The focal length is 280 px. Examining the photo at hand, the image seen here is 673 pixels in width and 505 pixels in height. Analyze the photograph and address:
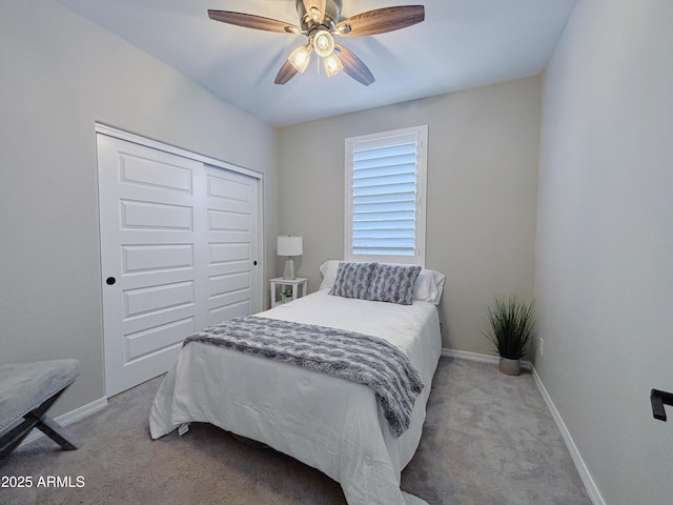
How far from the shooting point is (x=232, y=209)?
3238 mm

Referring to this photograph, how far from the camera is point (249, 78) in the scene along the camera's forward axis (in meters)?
2.59

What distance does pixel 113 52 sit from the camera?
6.70 ft

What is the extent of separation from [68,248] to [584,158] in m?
3.20

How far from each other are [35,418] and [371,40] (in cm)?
305

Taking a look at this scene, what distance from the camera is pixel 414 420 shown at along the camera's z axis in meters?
1.47

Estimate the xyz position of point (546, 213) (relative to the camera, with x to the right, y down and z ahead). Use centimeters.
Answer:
(169, -32, 227)

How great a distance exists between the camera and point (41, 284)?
1.72 meters

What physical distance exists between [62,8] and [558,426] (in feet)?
13.4

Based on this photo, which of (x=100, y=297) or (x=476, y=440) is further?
(x=100, y=297)

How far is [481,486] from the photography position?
136cm

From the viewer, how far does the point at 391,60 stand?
7.60 feet

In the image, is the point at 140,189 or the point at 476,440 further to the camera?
the point at 140,189

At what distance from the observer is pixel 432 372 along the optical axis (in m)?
2.26

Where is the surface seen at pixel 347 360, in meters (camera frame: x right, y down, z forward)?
(0.05, 0.51, 1.33)

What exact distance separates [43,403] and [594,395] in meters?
2.73

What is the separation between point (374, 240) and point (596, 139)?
2054mm

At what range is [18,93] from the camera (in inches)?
63.9

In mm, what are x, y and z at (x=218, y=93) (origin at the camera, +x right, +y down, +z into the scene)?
(-1195, -1610, 2846)

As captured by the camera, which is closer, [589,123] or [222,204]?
[589,123]

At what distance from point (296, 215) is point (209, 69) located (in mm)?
1775

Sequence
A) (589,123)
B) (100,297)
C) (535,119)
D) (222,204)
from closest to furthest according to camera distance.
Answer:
(589,123), (100,297), (535,119), (222,204)

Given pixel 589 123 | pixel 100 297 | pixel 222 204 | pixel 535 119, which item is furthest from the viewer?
pixel 222 204
